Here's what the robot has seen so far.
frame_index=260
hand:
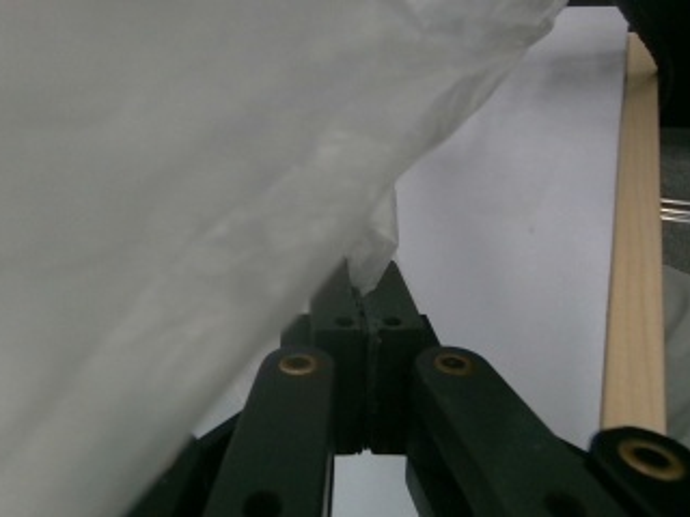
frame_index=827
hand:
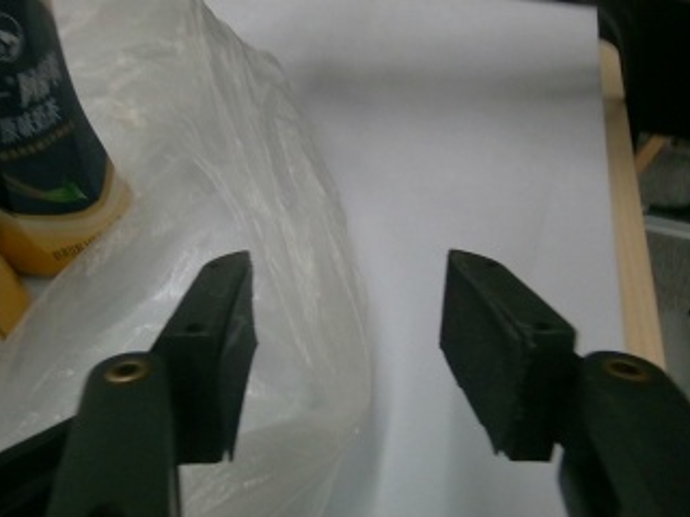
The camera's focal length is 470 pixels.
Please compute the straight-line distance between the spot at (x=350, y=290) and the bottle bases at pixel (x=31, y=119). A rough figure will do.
around 137 millimeters
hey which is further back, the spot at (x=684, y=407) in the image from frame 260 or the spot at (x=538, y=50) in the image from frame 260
the spot at (x=538, y=50) in the image from frame 260
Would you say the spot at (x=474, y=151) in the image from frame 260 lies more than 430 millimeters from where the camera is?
no
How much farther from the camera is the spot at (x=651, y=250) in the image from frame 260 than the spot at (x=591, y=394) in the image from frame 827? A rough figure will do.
187 millimeters
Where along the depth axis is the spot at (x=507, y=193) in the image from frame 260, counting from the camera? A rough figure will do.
around 291 millimeters
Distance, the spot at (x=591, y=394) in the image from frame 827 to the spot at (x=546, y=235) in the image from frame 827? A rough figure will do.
around 193 millimeters
